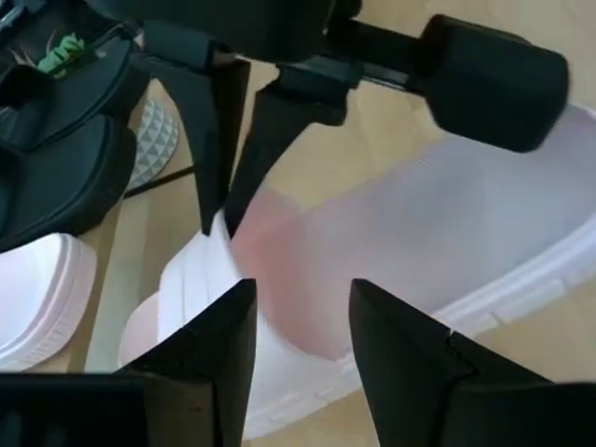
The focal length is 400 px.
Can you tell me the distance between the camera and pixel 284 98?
13.5 cm

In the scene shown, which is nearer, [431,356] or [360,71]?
[431,356]

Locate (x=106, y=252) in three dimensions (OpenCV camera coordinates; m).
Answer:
(-0.130, 0.020, 0.262)

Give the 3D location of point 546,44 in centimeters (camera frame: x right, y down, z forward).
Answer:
(20.7, -15.0, 35.0)

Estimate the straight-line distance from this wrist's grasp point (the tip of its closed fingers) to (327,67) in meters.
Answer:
0.075

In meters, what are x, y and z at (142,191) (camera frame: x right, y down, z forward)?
(-0.208, -0.042, 0.523)

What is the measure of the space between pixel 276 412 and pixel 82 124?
255 millimetres

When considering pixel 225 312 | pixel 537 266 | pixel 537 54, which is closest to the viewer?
pixel 225 312

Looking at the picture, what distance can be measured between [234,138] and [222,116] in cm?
1.5

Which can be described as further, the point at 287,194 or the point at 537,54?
the point at 287,194

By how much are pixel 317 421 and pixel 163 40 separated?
26.3 cm

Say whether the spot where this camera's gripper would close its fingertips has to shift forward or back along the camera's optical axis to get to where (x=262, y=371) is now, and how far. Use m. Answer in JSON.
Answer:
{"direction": "forward", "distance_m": 0.040}

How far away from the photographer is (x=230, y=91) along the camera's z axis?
0.152 metres

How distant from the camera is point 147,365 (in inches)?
2.33

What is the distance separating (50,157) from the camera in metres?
0.291

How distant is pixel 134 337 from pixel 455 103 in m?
0.198

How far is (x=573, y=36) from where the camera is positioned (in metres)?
0.342

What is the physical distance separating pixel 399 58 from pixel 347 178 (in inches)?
9.64

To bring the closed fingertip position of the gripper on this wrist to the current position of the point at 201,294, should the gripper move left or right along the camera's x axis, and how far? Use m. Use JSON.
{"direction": "left", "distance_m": 0.044}

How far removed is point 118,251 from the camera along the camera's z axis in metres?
0.485

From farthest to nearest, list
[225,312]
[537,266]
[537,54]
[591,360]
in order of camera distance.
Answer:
[591,360]
[537,266]
[537,54]
[225,312]

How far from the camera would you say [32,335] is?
0.208 m

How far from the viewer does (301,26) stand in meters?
0.088

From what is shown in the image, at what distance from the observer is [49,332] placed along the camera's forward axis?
0.698 feet

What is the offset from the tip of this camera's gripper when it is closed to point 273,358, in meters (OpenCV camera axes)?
(-0.011, 0.029, 0.038)

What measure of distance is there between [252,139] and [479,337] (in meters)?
0.208

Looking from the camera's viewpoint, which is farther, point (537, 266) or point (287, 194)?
point (287, 194)
